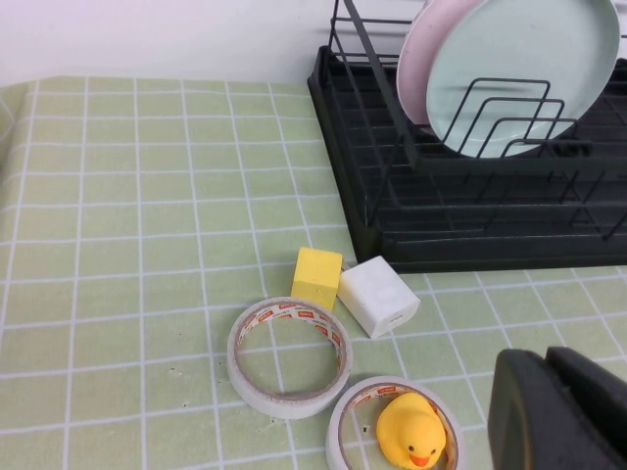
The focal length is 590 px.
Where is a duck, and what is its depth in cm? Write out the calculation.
Pixel: (411, 435)
Edges: (383, 452), (438, 415)
Size in pixels = √((438 − 383)² + (452 − 415)²) = 66 px
Actual size ≈ 4.6 cm
Depth = focal length × actual size ÷ size in pixels = 590 × 4.6 ÷ 66 = 41.1 cm
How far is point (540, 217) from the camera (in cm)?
57.2
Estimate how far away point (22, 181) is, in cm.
53.8
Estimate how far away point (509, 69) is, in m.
0.60
